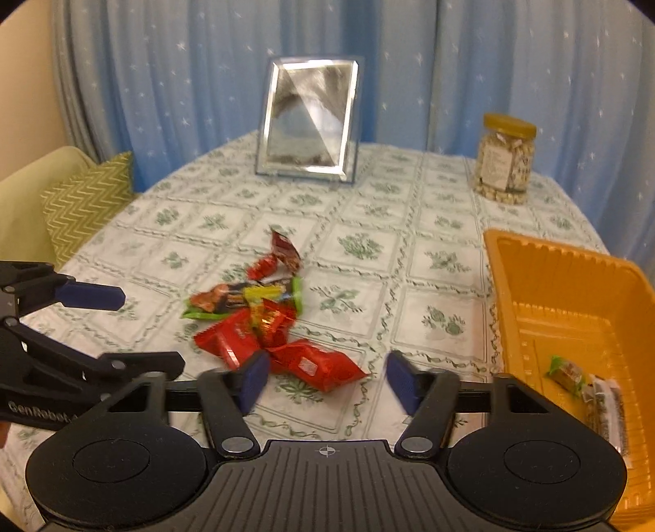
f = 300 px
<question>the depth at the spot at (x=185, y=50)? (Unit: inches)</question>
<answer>25.1 inches.</answer>
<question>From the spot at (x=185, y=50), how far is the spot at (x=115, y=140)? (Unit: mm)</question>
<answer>548 millimeters.</answer>
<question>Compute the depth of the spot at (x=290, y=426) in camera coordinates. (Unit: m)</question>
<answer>0.188 meters.</answer>
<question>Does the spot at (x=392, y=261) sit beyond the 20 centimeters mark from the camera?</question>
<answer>Yes.</answer>
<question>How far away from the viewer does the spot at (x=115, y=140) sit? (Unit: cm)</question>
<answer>93.8 centimeters.</answer>
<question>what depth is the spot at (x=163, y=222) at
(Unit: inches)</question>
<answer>16.0 inches.</answer>
